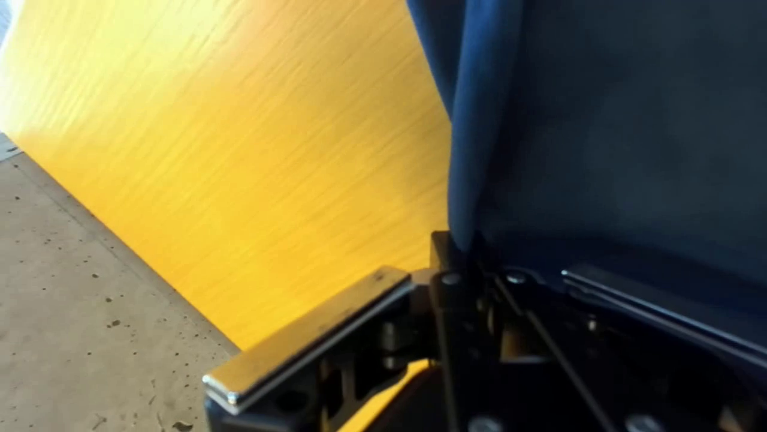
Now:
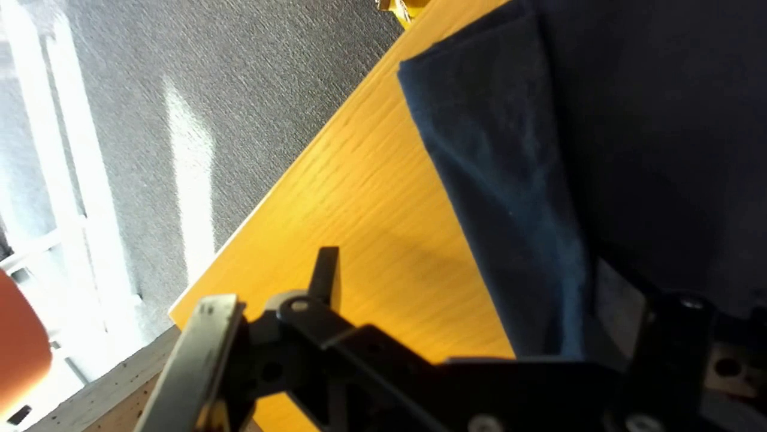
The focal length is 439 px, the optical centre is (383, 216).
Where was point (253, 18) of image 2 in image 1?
out of view
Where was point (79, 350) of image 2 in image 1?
out of view
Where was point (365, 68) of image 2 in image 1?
out of view
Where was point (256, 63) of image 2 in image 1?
out of view
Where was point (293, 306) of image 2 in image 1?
on the gripper
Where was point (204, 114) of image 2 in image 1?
out of view
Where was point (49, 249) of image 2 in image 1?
out of view
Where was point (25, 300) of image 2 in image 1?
out of view
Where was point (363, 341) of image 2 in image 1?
on the gripper
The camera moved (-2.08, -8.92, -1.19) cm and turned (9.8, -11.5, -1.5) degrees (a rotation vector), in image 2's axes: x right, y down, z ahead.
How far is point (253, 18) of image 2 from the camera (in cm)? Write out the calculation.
Match in image 1: out of view, so can't triangulate
Depth by eye ≈ 105.0 cm
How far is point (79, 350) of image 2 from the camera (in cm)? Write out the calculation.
Match in image 1: out of view, so can't triangulate
Depth by eye ≈ 217.5 cm
